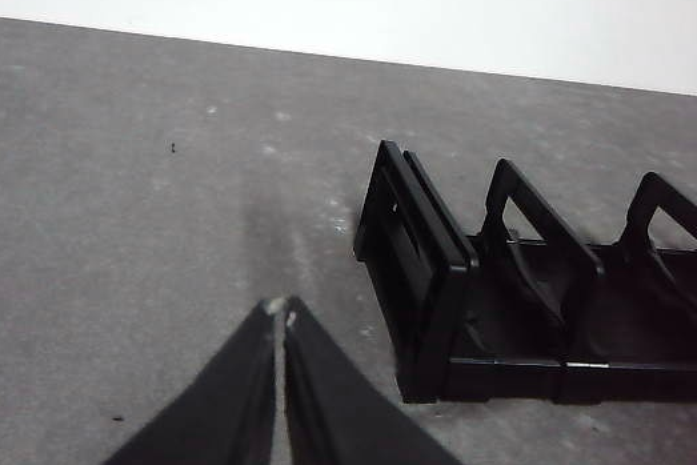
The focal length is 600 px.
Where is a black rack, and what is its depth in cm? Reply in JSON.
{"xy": [497, 315], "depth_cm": 33.8}
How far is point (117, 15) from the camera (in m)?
0.69
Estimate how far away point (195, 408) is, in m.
0.08
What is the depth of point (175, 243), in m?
0.36
